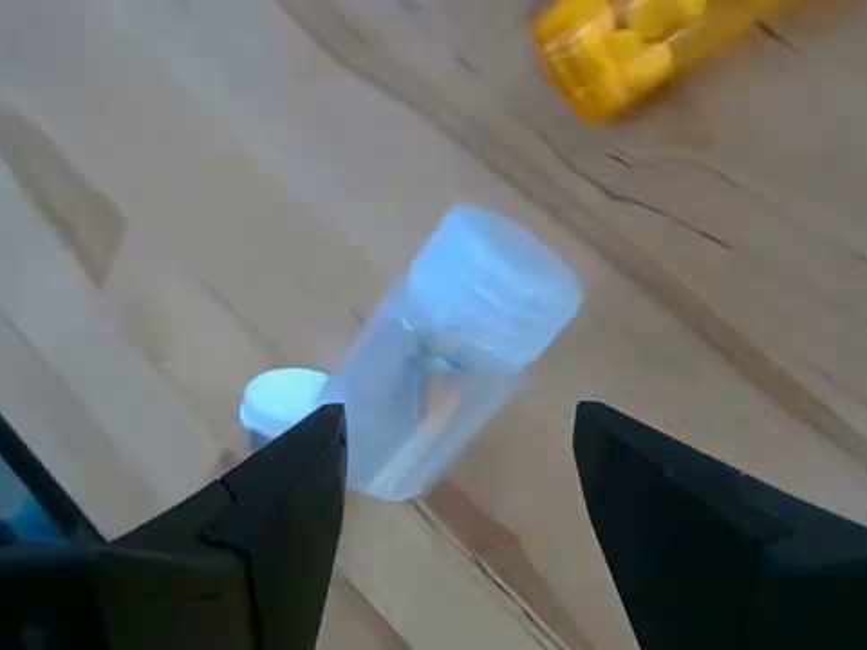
- Is the yellow bottle at (616, 46) less than 7 inches from the gripper's fingertips?
= Yes
